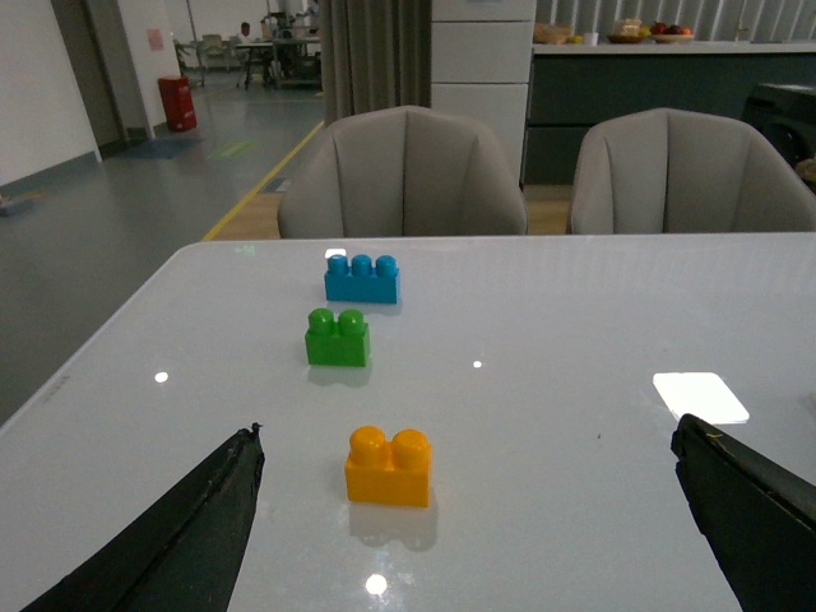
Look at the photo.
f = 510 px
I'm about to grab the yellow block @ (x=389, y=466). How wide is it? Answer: 63 millimeters wide.
